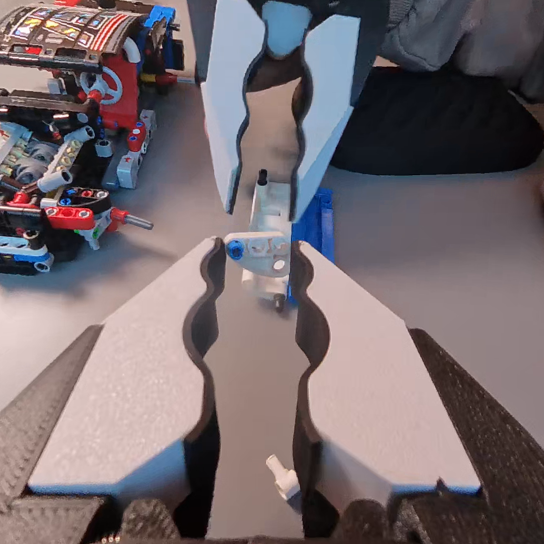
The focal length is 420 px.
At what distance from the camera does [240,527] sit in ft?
0.50

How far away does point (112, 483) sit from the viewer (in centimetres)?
6.2

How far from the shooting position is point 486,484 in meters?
0.06

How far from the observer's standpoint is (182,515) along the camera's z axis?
152mm

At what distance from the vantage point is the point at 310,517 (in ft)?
0.51

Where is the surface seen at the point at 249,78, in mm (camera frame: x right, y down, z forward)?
(-12, -97, 217)

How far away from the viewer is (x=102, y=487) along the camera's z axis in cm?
6.1

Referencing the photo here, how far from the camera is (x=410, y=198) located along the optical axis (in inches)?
11.30

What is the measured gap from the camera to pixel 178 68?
35.1 centimetres

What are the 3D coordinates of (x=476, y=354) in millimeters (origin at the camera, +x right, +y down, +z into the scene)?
(100, 42, 211)

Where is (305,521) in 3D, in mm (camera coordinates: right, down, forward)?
(12, 93, 154)

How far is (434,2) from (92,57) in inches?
8.63

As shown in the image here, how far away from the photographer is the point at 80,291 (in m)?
0.21
